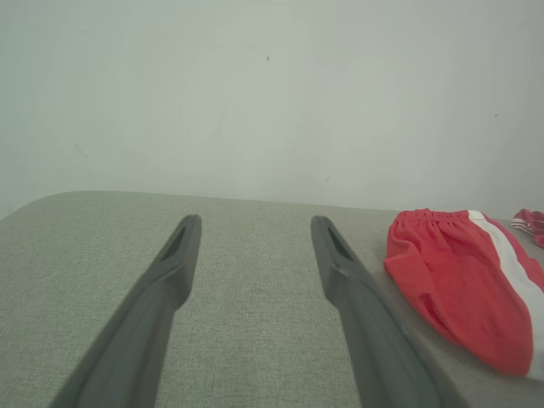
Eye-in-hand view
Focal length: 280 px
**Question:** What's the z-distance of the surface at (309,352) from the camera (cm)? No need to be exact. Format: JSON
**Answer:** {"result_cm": 23}

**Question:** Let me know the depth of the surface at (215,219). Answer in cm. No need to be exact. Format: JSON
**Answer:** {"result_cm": 40}

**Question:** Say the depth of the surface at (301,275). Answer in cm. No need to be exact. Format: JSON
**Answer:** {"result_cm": 31}

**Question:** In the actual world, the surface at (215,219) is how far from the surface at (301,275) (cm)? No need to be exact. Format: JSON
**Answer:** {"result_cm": 16}

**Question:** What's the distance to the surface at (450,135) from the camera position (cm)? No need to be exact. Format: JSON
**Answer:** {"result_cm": 70}

